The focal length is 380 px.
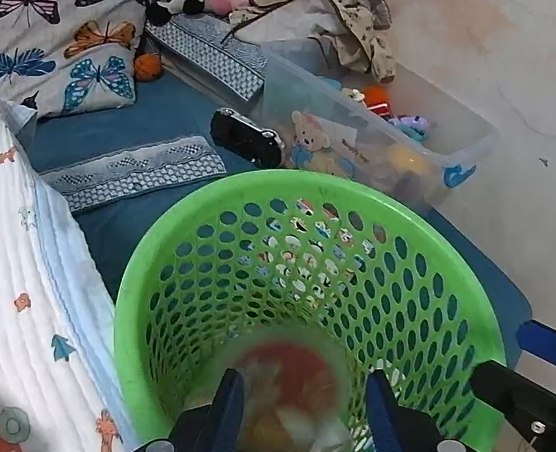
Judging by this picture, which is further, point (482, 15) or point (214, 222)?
point (482, 15)

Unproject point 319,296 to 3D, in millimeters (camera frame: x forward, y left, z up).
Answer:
(384, -42, -73)

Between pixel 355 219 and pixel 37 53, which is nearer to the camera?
pixel 355 219

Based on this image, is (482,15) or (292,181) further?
(482,15)

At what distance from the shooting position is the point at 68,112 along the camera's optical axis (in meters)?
0.827

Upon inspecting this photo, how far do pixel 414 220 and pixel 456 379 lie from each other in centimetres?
13.6

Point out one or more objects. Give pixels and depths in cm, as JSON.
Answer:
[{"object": "green perforated basket", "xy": [157, 260], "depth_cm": 22.3}]

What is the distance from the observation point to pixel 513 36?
22.70 inches

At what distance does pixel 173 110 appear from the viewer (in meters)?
0.921

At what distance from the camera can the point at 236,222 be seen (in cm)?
29.9

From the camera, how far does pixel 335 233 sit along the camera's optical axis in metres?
0.336

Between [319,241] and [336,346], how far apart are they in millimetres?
139

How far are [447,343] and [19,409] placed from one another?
311 millimetres

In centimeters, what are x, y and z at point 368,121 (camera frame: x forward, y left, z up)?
(56.2, -13.6, 16.6)

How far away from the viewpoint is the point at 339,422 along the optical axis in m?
0.341

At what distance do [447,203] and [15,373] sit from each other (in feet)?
2.885

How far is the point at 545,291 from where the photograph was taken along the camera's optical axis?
695mm

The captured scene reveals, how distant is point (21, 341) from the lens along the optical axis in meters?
0.170
